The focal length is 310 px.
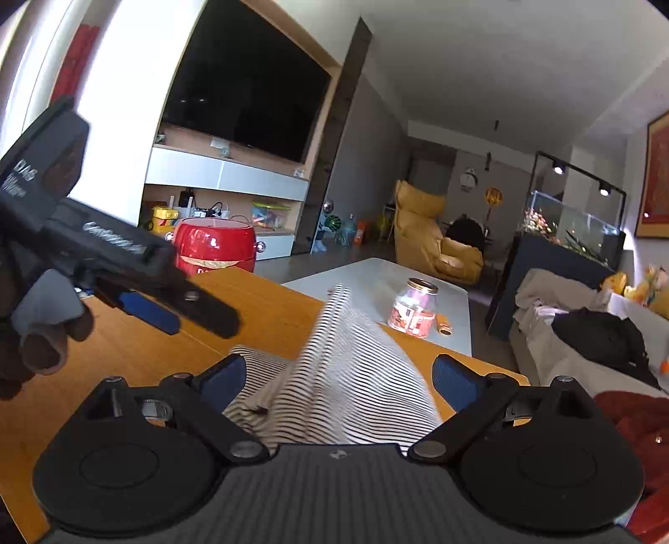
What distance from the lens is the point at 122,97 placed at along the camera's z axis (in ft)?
3.394

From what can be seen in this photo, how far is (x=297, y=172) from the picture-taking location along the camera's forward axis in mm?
2813

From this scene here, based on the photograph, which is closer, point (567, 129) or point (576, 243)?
point (576, 243)

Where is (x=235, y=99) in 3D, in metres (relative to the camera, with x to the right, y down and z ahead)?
(-0.698, -1.249, 1.772)

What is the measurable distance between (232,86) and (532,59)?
2.628 metres

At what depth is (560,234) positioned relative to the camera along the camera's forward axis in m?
2.095

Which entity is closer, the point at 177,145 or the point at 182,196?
the point at 177,145

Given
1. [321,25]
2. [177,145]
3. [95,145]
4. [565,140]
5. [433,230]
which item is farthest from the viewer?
[565,140]

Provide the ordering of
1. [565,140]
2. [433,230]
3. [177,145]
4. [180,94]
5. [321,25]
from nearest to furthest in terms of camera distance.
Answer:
[180,94] → [177,145] → [321,25] → [433,230] → [565,140]

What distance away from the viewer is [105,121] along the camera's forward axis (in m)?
1.023

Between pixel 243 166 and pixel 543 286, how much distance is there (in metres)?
2.318

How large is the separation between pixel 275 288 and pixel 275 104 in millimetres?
2155

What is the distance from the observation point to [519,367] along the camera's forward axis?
1.649 metres

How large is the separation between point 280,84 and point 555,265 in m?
2.597

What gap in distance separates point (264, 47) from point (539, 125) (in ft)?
12.309

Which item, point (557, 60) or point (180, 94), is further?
point (557, 60)

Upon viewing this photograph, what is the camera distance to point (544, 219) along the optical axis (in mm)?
2103

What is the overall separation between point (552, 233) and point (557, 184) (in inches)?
76.31

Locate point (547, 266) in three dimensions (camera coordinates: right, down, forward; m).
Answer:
(1.664, -0.137, 2.081)

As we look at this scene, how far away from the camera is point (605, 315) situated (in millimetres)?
1092

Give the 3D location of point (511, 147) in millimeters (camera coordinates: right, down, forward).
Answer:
(3295, -2585, 4871)

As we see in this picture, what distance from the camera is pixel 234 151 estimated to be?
6.805ft

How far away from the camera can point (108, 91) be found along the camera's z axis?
3.158 ft
